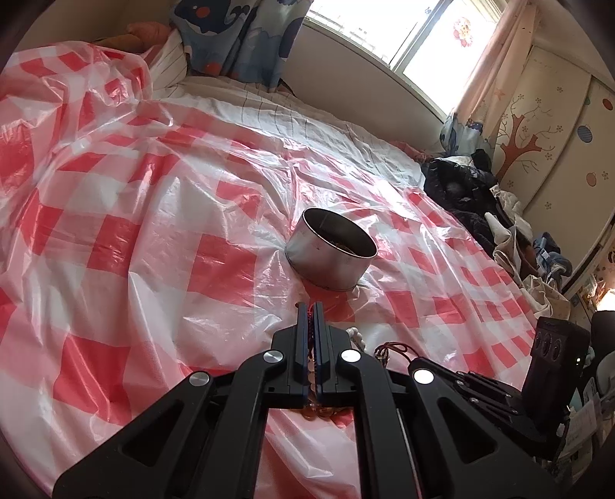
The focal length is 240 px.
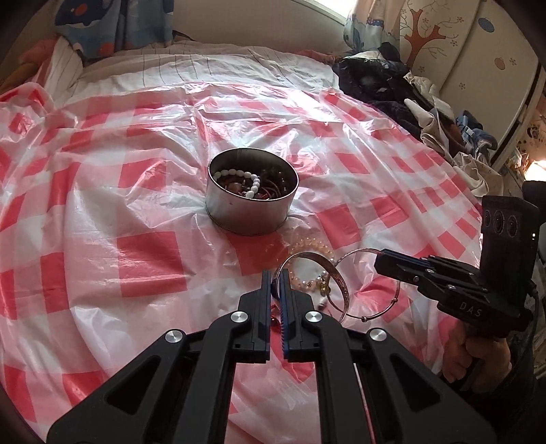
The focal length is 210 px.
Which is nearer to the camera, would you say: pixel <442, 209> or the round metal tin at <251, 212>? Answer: The round metal tin at <251, 212>
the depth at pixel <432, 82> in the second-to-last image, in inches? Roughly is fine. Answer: Approximately 41 inches
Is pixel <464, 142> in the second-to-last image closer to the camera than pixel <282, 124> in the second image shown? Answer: No
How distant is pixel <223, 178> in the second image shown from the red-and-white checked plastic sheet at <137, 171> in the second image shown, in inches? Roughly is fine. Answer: Approximately 4 inches
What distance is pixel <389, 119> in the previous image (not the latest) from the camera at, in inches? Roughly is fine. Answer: Approximately 43 inches
